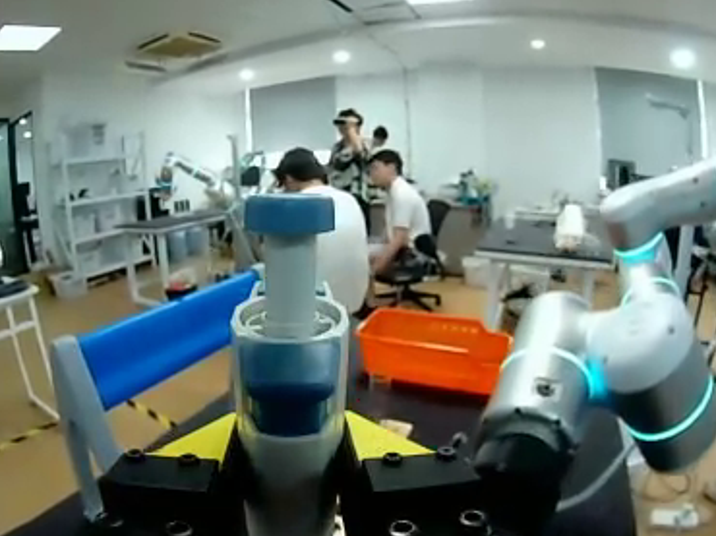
deeper object, the pipette @ <287, 418> vs the point at <88, 378>: point at <88, 378>
farther from viewpoint the point at <268, 393> vs the point at <136, 128>: point at <136, 128>
closer to viewer the point at <225, 99> vs the point at <602, 306>: point at <602, 306>
